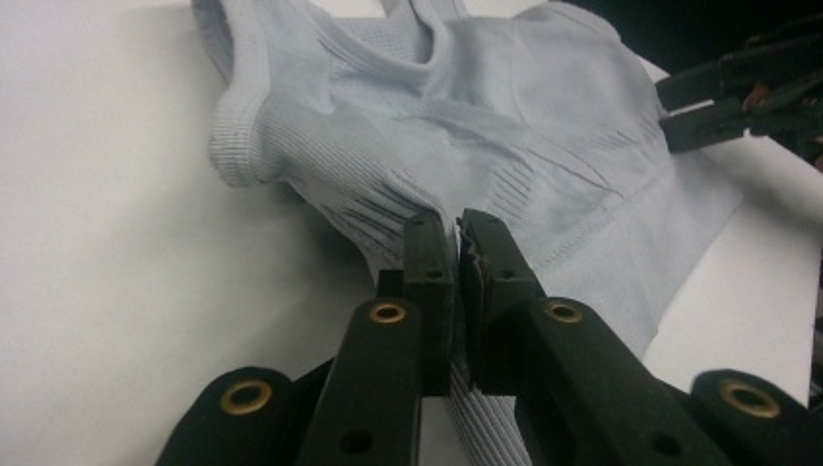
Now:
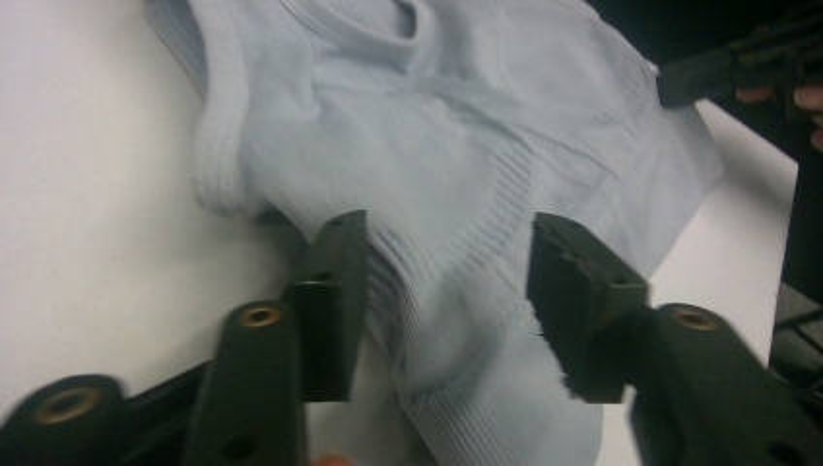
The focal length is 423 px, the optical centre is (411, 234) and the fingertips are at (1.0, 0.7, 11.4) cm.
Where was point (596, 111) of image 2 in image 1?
[610, 132]
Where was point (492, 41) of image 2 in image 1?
[504, 67]
